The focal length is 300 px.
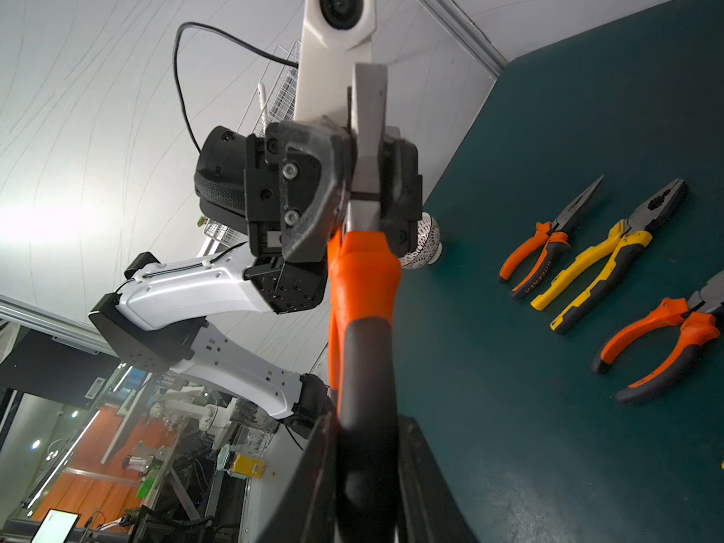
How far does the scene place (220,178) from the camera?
0.754 feet

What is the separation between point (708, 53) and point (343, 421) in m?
0.540

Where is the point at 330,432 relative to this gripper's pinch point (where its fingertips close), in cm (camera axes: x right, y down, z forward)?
(-1.3, -0.7, -1.0)

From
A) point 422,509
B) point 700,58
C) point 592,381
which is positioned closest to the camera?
point 422,509

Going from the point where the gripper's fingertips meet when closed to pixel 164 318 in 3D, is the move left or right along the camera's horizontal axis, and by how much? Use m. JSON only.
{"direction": "left", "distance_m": 0.246}

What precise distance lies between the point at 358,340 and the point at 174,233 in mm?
771

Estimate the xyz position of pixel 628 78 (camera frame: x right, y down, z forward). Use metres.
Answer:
(0.364, -0.246, 0.415)

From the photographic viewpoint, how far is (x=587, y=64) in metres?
0.494

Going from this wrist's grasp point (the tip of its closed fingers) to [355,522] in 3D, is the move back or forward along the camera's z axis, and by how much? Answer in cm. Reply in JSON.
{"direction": "back", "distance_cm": 1.9}

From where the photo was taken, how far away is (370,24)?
0.136 m

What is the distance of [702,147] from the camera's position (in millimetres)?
304

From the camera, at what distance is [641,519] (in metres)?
0.230

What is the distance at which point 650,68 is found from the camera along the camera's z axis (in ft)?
1.288

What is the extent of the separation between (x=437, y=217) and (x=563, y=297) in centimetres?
35.1

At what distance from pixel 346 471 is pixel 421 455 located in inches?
0.84

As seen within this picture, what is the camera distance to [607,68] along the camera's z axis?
0.453 m

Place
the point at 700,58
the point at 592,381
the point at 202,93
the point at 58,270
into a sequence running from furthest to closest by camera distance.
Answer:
the point at 58,270, the point at 202,93, the point at 700,58, the point at 592,381

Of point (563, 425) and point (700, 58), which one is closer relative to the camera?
point (563, 425)

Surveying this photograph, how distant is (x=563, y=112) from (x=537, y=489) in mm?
498

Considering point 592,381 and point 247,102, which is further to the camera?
point 247,102

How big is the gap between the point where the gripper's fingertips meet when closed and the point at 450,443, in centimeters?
35.1

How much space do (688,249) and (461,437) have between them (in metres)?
0.290

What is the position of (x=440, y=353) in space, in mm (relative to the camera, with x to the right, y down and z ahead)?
(121, 118, 476)

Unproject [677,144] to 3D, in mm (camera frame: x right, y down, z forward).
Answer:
(336, -127, 326)

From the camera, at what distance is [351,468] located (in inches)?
3.26

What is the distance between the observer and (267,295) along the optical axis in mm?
314
